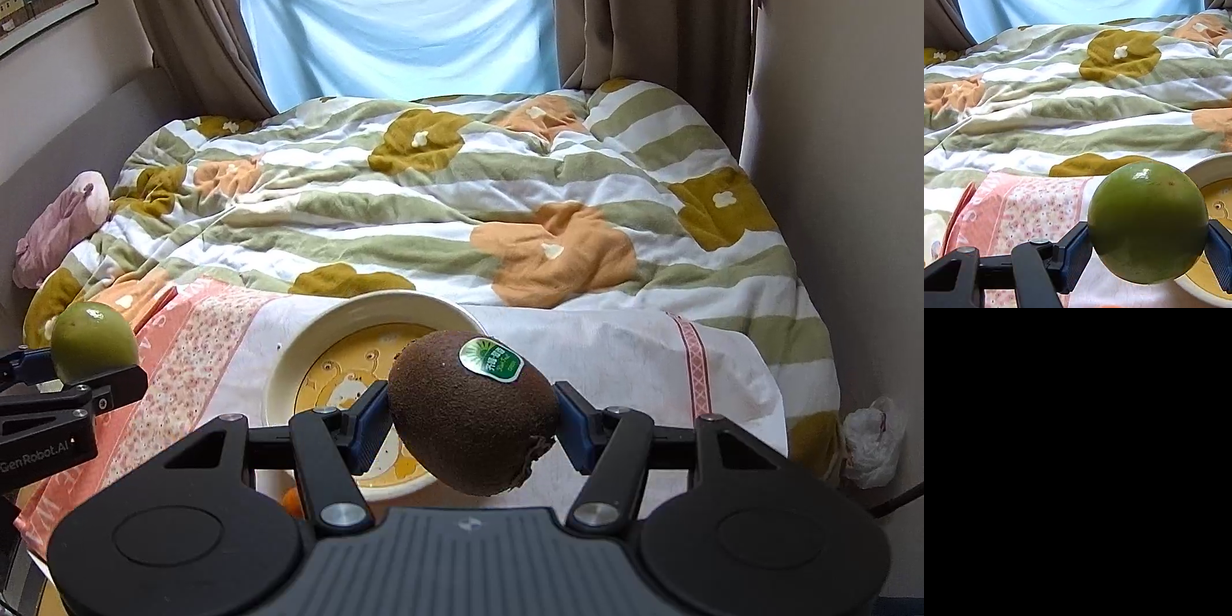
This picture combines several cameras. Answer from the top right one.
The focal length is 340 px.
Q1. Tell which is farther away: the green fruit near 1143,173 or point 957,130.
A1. Point 957,130.

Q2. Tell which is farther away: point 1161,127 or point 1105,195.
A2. Point 1161,127.

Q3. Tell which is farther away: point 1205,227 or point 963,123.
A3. Point 963,123.

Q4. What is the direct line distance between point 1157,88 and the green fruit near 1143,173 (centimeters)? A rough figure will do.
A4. 77cm.

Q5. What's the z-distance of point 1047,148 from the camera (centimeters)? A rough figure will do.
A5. 84cm.

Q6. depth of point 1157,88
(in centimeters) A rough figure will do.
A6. 85cm.

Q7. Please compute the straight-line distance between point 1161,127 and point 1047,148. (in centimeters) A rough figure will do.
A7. 28cm.

